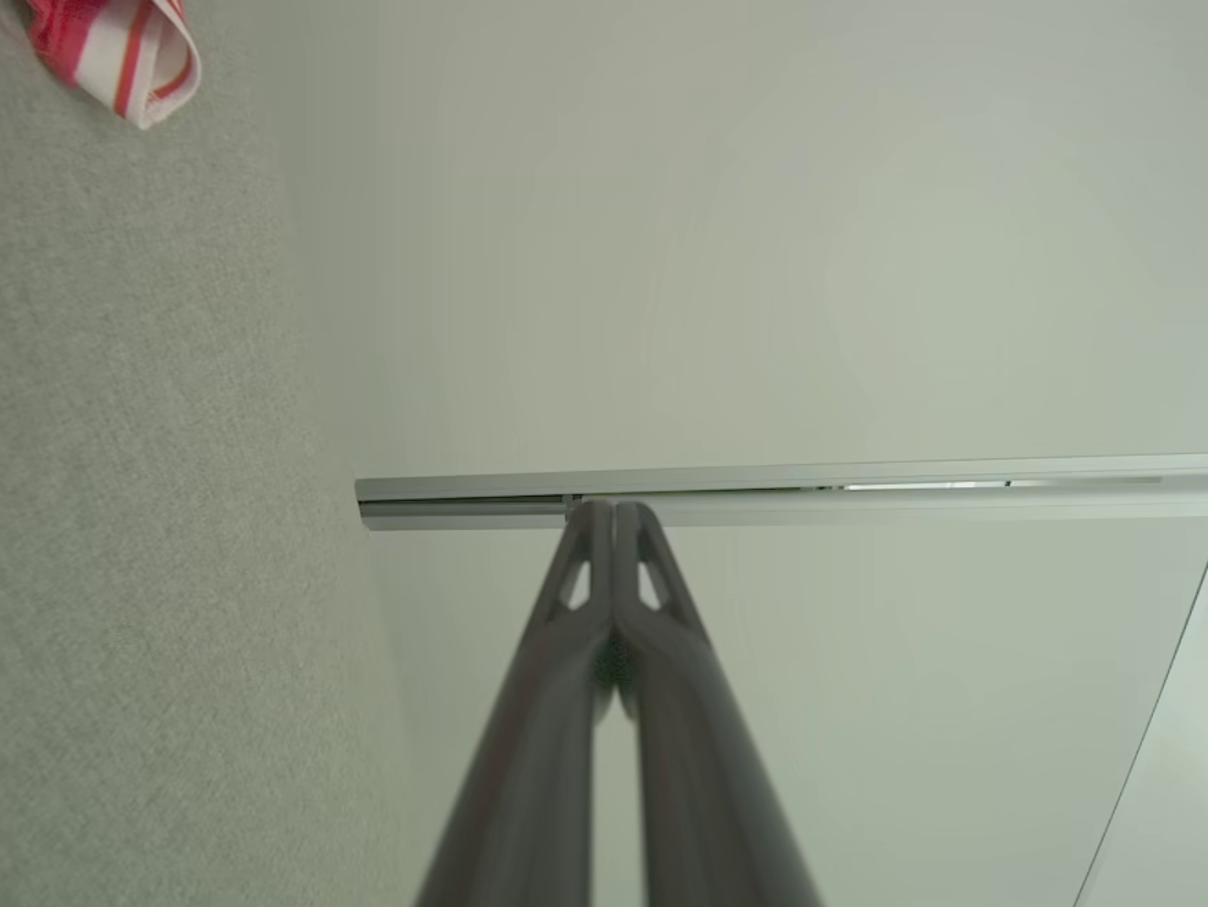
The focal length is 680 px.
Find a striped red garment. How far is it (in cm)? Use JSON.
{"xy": [114, 46], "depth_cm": 19.5}
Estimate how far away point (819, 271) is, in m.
0.655
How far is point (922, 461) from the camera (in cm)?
74.1
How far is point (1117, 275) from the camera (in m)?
0.656
